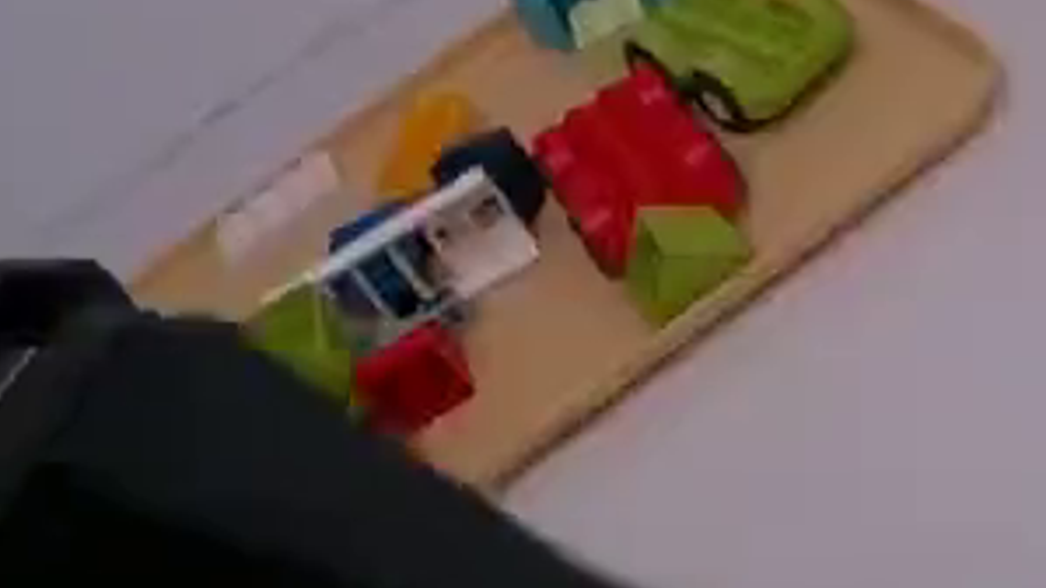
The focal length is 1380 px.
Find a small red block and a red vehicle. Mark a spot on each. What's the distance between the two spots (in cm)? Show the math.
Small red block: pixel (418, 376), depth: about 48.0 cm
Red vehicle: pixel (627, 148), depth: about 50.7 cm
Difference across the image: about 10.8 cm
Depth difference = 50.7 - 48.0 = 2.7 cm
Distance = sqrt(difference across the image^2 + depth difference^2) = sqrt(10.8^2 + 2.7^2) = 11.1 cm
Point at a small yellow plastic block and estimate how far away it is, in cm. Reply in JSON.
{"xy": [442, 113], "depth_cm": 59.7}
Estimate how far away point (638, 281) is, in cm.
47.4
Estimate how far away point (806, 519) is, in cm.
39.1
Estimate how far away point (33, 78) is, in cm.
72.3
